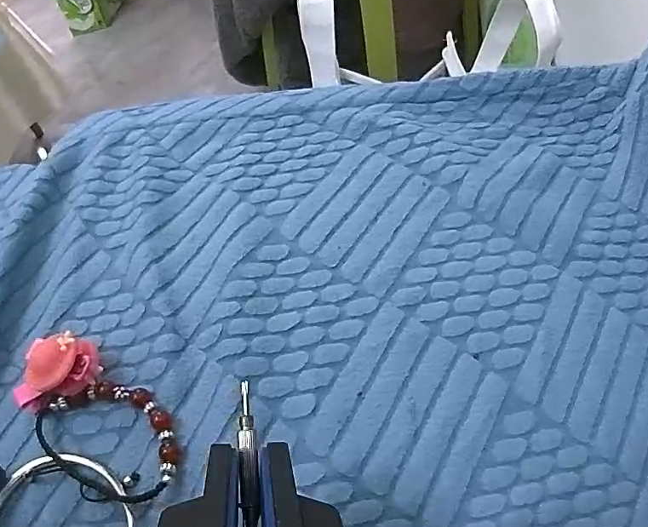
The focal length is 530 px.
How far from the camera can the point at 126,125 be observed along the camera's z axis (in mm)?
274

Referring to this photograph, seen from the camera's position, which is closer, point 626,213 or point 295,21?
point 626,213

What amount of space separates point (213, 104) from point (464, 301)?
17.3 centimetres

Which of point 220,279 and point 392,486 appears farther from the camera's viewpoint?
point 220,279

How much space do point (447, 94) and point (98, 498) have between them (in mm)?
254

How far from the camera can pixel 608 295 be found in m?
0.200

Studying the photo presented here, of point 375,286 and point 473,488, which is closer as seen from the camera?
point 473,488

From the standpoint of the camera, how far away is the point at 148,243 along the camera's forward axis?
0.221m

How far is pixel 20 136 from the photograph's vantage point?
805 mm

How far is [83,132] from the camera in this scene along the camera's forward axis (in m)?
0.276

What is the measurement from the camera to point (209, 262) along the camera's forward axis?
0.714 ft

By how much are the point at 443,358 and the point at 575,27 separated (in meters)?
0.572

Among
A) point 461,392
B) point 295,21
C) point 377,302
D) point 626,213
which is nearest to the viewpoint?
point 461,392

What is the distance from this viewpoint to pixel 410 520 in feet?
0.504

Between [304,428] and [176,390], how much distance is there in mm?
50

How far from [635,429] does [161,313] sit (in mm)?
193

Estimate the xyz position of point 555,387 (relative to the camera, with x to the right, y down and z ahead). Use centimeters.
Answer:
(8.8, 4.3, 17.8)

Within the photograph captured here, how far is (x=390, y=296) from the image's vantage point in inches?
8.05

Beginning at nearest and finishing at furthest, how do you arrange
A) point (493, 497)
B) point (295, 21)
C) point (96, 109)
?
point (493, 497) → point (295, 21) → point (96, 109)

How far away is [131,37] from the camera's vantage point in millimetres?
1192

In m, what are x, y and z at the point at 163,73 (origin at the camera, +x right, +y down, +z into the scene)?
(-0.335, -0.425, 1.059)

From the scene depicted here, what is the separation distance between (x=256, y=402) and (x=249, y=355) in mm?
19

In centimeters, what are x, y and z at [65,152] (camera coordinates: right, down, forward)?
(-14.1, -6.5, 26.2)
